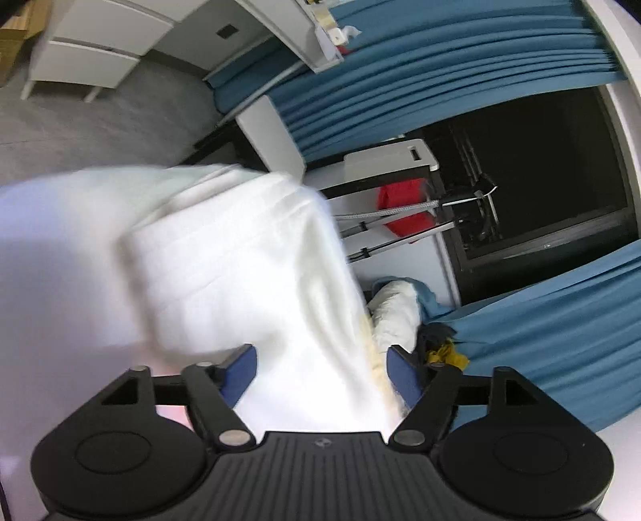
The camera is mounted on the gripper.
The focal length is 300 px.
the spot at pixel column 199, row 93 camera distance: 157 centimetres
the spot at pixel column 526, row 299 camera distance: 131 centimetres
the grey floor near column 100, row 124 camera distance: 89 centimetres
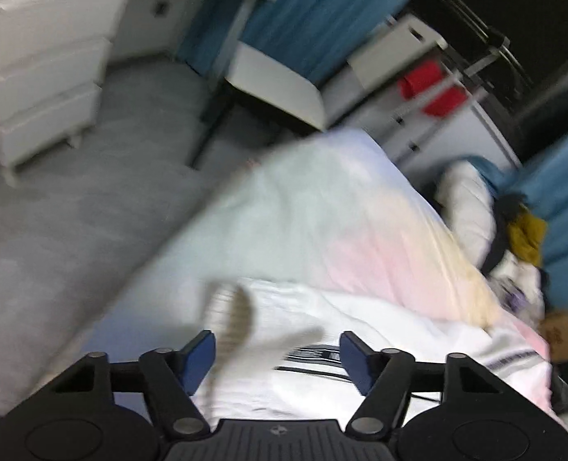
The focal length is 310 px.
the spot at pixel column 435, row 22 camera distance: 126 centimetres
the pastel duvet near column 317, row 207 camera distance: 38 centimetres
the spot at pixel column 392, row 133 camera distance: 143 centimetres
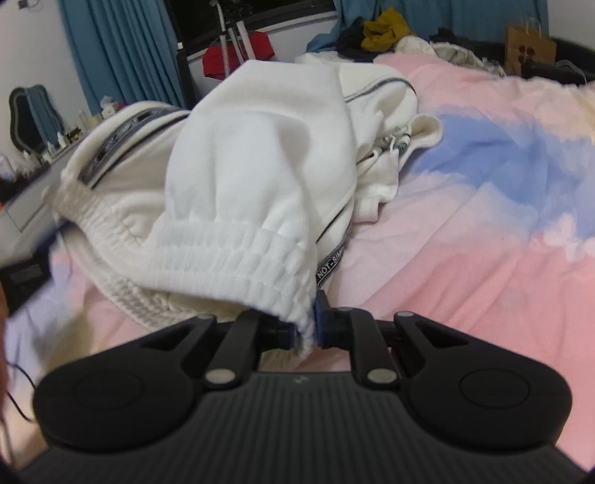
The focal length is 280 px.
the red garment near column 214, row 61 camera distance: 126 centimetres
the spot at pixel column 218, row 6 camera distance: 97 centimetres
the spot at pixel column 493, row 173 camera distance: 26 centimetres
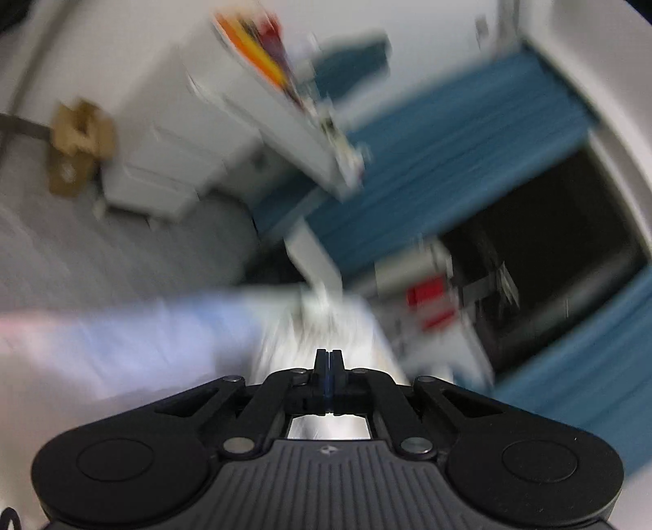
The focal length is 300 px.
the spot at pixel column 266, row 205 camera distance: 216 centimetres
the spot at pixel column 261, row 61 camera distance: 90 centimetres
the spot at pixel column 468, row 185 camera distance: 179 centimetres
